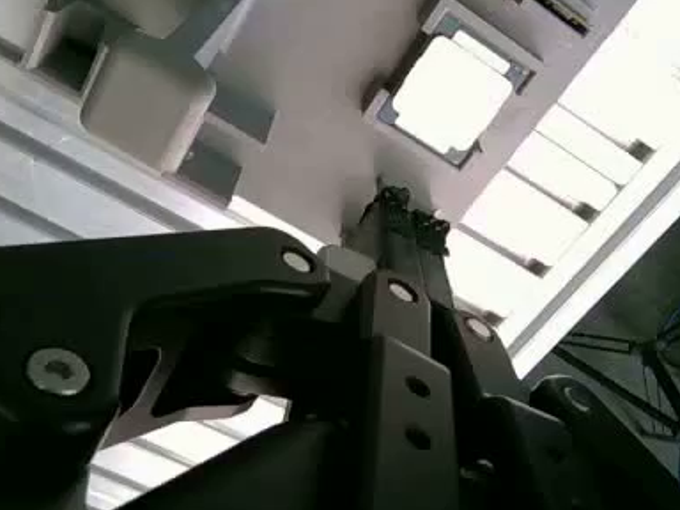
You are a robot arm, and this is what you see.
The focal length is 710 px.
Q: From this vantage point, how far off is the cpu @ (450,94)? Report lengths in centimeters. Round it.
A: 32
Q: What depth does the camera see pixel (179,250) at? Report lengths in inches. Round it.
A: 4
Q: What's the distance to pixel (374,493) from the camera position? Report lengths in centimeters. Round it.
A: 7
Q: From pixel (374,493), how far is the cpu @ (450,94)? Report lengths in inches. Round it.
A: 11
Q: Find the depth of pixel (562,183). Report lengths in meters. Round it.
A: 0.36
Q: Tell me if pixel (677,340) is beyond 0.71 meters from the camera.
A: Yep
